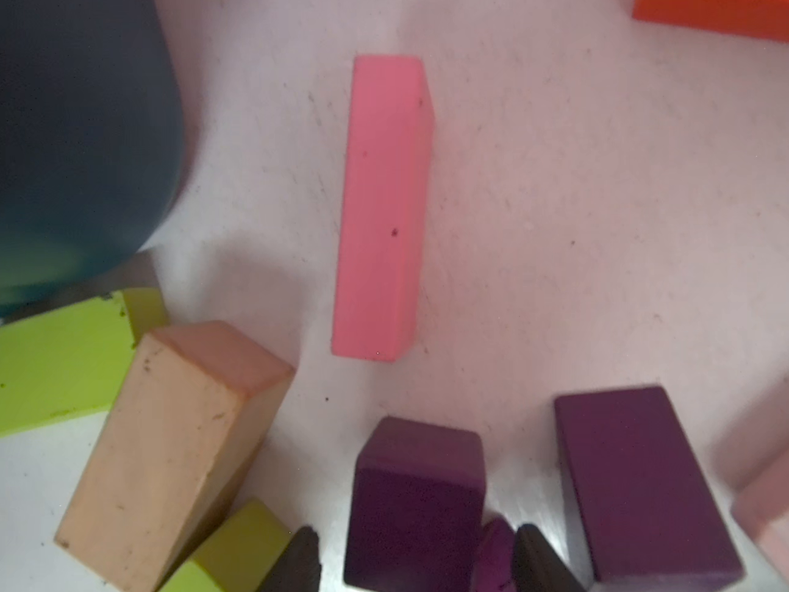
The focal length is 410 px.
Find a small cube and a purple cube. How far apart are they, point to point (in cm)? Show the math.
Small cube: pixel (205, 386), depth ≈ 9.7 cm
Purple cube: pixel (656, 556), depth ≈ 8.7 cm
Difference across the image ≈ 10.6 cm
Depth difference = 9.7 - 8.7 = 1.0 cm
Distance = √(difference across the image² + depth difference²) = √(10.6² + 1.0²) = 10.6 cm
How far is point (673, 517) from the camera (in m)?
0.09
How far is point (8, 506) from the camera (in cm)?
14.4
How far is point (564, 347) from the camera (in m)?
0.11
